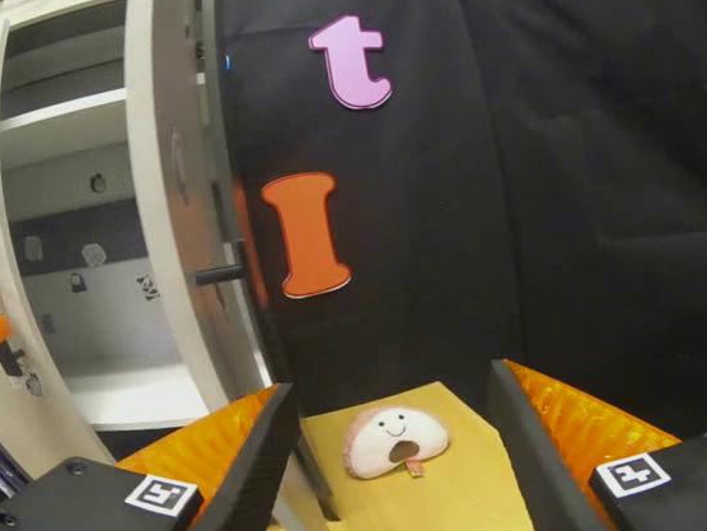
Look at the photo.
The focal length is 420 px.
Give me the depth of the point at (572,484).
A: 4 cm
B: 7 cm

B

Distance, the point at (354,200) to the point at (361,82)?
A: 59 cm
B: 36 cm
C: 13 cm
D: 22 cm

B

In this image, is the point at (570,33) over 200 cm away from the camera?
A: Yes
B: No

B

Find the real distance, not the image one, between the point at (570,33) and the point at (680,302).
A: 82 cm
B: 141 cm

A

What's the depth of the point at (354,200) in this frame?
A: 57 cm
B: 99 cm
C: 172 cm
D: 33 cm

B

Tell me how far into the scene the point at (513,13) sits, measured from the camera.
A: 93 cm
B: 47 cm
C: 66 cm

A

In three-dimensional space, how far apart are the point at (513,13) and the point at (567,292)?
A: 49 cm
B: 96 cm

B

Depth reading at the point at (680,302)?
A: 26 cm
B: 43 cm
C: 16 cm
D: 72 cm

D

